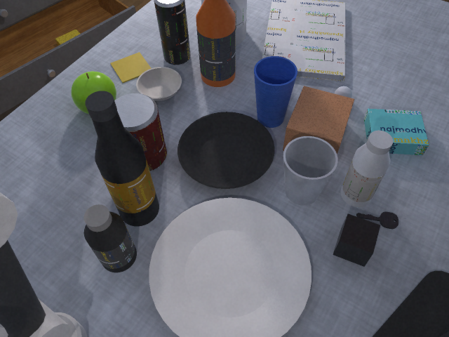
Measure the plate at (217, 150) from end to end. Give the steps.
True size ≈ 15.3 cm
Endpoints: (177, 150), (273, 150)
Size in the image = 273 − 177 = 96 px
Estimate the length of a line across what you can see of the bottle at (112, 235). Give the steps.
True size ≈ 4.7 cm
Endpoints: (91, 246), (126, 229)
Size in the image = √((126 − 91)² + (246 − 229)²) = 39 px
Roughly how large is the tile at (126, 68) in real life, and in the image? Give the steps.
True size ≈ 6.3 cm
Endpoints: (116, 73), (146, 61)
Size in the image = √((146 − 116)² + (73 − 61)²) = 32 px
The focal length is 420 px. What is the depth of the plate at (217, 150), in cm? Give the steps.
Distance from the camera = focal length × true size ÷ size in the image = 420 × 15.3 ÷ 96 = 66.9 cm
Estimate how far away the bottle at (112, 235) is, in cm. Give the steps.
Distance from the camera = focal length × true size ÷ size in the image = 420 × 4.7 ÷ 39 = 50.6 cm
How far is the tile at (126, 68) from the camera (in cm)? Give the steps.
Distance from the camera = focal length × true size ÷ size in the image = 420 × 6.3 ÷ 32 = 82.7 cm
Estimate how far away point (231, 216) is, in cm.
61.1
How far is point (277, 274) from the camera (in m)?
0.566
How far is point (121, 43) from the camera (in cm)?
85.8
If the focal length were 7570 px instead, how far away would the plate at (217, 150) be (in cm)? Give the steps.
Distance from the camera = focal length × true size ÷ size in the image = 7570 × 15.3 ÷ 96 = 1206.5 cm
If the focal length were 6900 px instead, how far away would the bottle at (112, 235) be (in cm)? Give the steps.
Distance from the camera = focal length × true size ÷ size in the image = 6900 × 4.7 ÷ 39 = 831.5 cm
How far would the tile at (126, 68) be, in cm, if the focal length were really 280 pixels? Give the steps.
Distance from the camera = focal length × true size ÷ size in the image = 280 × 6.3 ÷ 32 = 55.1 cm
